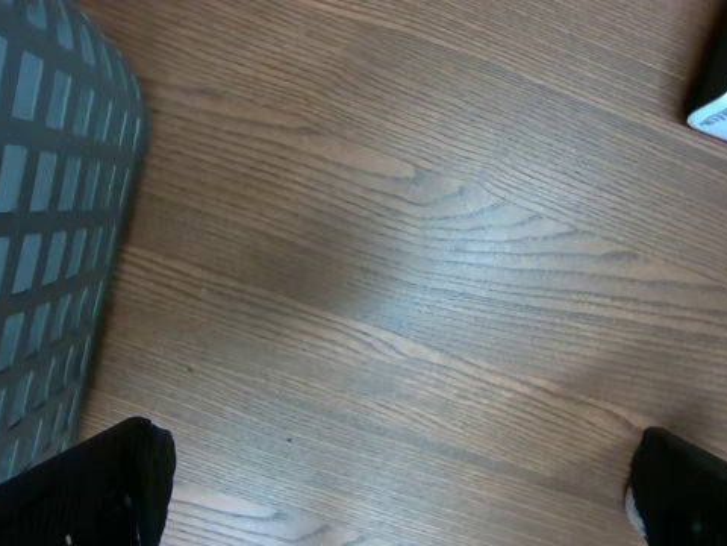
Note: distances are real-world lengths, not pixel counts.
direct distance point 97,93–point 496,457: 36 cm
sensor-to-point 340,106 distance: 35 cm
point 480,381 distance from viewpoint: 38 cm
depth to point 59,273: 26 cm
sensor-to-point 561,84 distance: 35 cm
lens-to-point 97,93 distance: 25 cm
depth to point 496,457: 38 cm
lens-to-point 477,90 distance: 35 cm
